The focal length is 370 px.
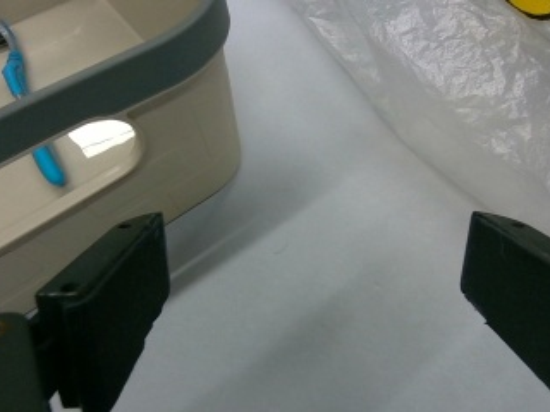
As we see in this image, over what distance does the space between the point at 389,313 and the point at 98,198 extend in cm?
12.0

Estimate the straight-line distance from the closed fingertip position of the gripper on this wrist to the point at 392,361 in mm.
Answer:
65

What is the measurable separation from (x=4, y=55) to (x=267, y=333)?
279mm

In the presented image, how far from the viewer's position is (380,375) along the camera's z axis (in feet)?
0.450

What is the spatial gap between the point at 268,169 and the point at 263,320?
7.8 centimetres

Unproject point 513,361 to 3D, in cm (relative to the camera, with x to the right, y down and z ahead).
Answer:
(8.8, 5.7, 13.4)

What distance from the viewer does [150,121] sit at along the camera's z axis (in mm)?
127

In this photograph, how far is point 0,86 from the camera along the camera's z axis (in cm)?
25.5

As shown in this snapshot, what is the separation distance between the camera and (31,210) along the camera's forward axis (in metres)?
0.196

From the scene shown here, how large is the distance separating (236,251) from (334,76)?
12.5cm

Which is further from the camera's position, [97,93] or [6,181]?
[6,181]

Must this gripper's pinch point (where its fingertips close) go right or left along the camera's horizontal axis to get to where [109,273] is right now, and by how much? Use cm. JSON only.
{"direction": "left", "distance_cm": 4.3}

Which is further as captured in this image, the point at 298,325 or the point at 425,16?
the point at 425,16

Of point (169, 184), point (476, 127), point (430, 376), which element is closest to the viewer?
point (430, 376)

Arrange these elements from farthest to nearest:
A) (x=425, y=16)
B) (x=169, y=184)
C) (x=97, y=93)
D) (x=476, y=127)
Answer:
(x=425, y=16), (x=476, y=127), (x=169, y=184), (x=97, y=93)

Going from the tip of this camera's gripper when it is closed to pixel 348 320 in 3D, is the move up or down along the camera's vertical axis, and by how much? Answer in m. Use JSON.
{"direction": "down", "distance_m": 0.038}

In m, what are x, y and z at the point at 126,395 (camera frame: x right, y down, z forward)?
(-0.057, 0.073, 0.145)

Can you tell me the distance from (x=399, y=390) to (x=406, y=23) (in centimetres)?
21.9

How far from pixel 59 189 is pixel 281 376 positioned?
150 mm

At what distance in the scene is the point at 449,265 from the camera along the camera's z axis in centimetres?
15.6

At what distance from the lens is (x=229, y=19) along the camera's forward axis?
13.3cm

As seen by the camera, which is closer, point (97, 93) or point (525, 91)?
point (97, 93)

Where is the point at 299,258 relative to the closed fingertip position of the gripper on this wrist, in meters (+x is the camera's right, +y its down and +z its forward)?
(-0.002, 0.016, 0.053)

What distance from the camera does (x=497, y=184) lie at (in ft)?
0.567

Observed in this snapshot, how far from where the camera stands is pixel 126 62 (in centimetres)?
11.0

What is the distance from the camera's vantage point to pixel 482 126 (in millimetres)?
191

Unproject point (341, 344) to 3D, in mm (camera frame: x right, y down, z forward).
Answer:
(26, 54, 145)
